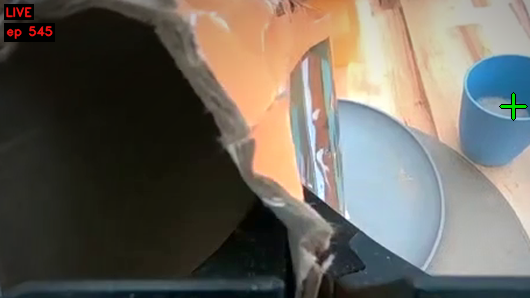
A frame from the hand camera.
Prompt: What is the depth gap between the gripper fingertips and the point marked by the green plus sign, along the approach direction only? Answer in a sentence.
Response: For the fingertips to be even with the point marked by the green plus sign, the arm must advance 27.5 cm.

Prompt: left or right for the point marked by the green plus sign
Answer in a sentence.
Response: To line up with the point marked by the green plus sign, the gripper must shift right.

